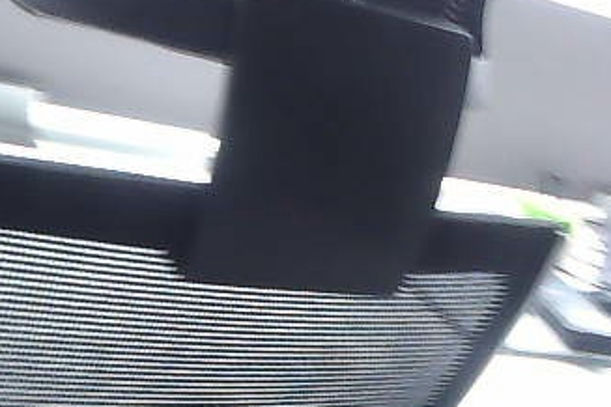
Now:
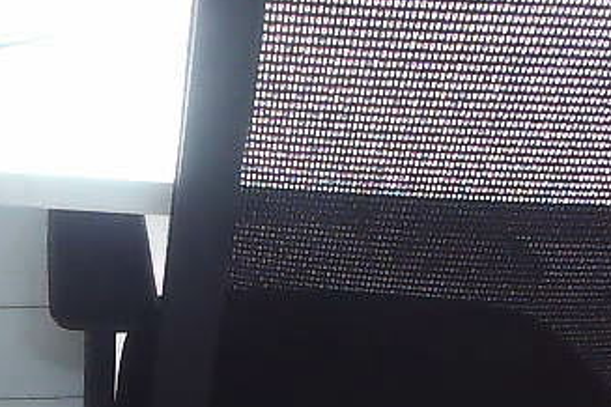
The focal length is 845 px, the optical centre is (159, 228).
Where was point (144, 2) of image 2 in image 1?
out of view
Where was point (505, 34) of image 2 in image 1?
[84, 336]
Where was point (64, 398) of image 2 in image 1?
out of view
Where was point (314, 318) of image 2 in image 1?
out of view
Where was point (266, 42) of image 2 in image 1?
out of view
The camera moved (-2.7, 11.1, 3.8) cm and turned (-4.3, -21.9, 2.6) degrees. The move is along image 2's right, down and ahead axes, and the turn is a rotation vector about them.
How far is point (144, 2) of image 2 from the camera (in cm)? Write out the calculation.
Same point in image 1: out of view, so can't triangulate
Depth ≈ 86.9 cm
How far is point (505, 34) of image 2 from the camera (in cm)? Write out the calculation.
Same point in image 1: (84, 336)
Lens distortion: small
With the camera's turn undone = (84, 336) rotated by (4.3, 21.9, -2.6) degrees = (418, 270)
Disparity in y = 270 - 34 = 236 px
Pixels from centre = 270 - 228 = 42 px
Depth = (focal length · move down - pixels from centre · move ahead) / disparity = (845 · 11.1 - 42 · 3.8) / 236 = (9379.5 - 159.6) / 236 = 9219.9 / 236 = 39.1 cm
